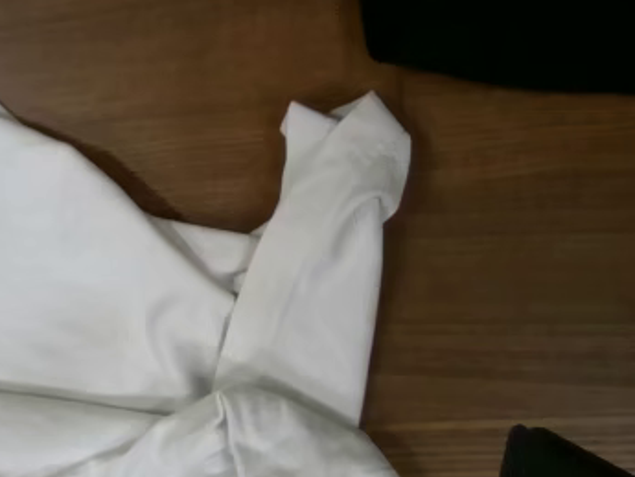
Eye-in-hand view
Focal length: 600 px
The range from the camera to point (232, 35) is 12.4 inches.
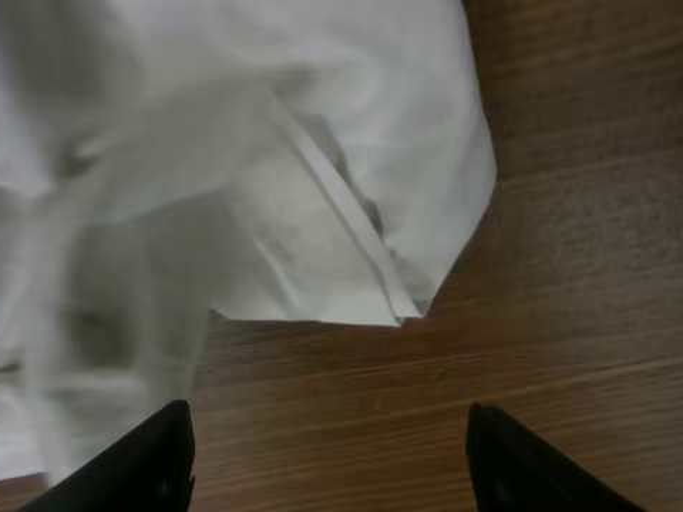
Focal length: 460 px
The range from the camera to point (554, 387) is 7.4 inches.
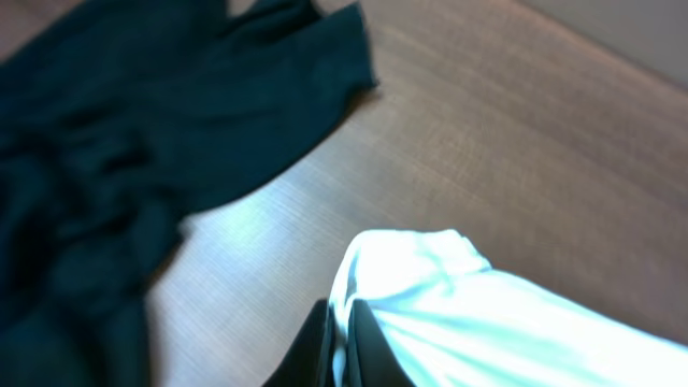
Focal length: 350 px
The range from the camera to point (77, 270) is 8.9 inches.
